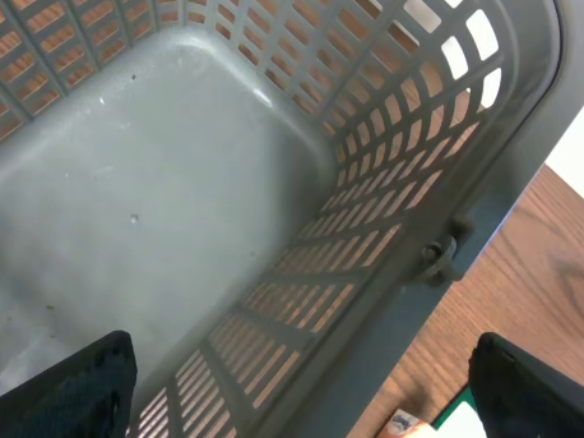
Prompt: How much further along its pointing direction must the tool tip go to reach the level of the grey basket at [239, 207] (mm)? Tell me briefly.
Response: Around 277 mm forward.

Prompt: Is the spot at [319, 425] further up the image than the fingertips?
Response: No.

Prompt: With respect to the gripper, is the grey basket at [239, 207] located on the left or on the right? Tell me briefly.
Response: Left.

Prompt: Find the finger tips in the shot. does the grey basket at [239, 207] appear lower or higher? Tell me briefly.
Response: In the shot, the grey basket at [239, 207] appears higher than the finger tips.

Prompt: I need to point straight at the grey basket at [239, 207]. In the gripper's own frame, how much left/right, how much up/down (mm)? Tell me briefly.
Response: It's 58 mm left and 96 mm down.

